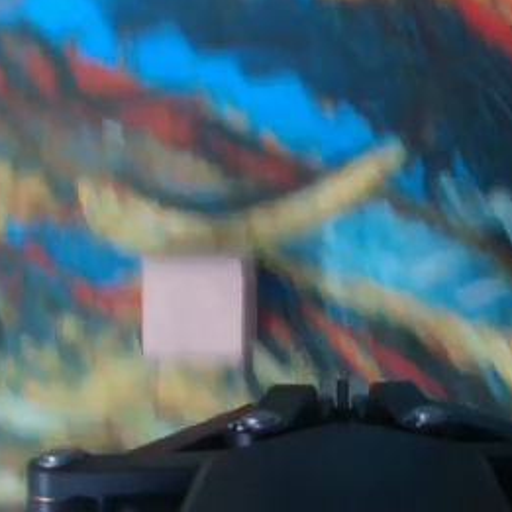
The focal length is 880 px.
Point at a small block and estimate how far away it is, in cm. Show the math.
Pixel: (199, 305)
Edges: (144, 309), (256, 309)
Size in the image = 256 - 144 = 112 px
Physical size ≈ 3.3 cm
Depth = focal length × physical size / size in the image = 880 × 3.3 / 112 = 25.9 cm
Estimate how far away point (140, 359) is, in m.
0.286
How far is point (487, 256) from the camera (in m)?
0.284
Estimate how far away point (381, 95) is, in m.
0.280
